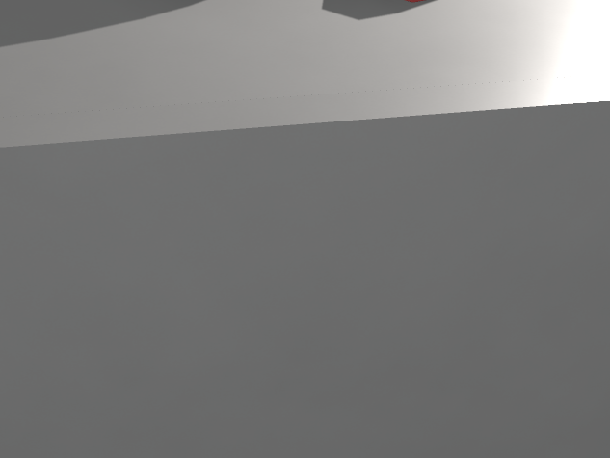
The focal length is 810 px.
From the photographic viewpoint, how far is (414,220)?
0.262 metres

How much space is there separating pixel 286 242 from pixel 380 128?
48 mm

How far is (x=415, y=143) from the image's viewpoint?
24.3 centimetres

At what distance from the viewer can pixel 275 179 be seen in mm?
242

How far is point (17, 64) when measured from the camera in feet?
0.844

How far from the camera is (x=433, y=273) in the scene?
0.912ft

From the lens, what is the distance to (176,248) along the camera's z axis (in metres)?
0.251

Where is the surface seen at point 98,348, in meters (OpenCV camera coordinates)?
(-0.068, 0.040, 0.271)

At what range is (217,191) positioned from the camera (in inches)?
9.47

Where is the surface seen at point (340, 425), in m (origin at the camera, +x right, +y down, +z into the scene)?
(0.014, 0.078, 0.321)

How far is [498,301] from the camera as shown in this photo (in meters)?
0.293

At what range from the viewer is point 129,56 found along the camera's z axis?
263mm

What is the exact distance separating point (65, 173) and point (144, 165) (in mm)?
22

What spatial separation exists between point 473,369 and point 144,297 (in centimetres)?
13.3

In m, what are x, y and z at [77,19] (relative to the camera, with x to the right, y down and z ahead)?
(-0.079, -0.073, 0.284)

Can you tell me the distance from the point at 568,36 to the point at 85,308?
0.188 meters

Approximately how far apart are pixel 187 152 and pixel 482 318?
13.1cm
